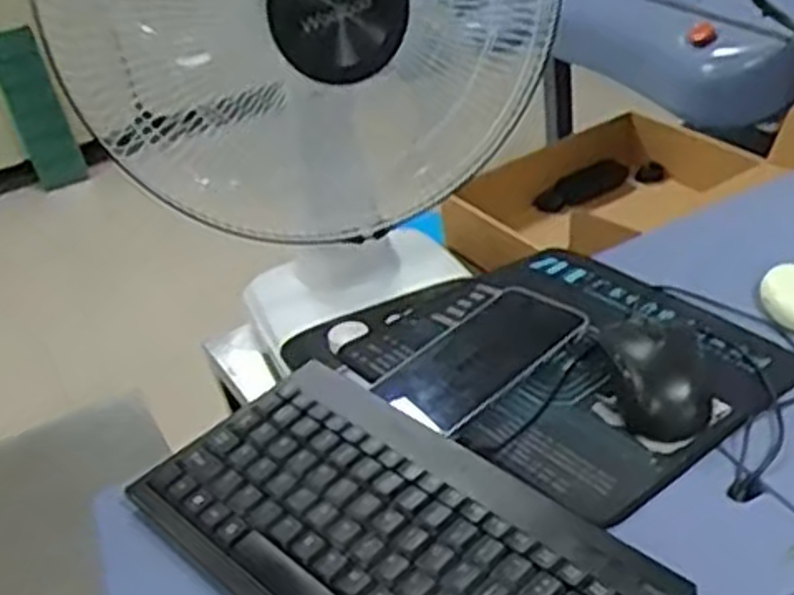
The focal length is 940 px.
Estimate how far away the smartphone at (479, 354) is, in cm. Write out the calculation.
Edges: (407, 415), (552, 302)
Actual span across the line of sight ≈ 12.3 cm
Apparent span = √((552 - 407)² + (415 - 302)²) = 184 px
Depth = focal length · actual span / apparent span = 940 · 12.3 / 184 = 62.8 cm
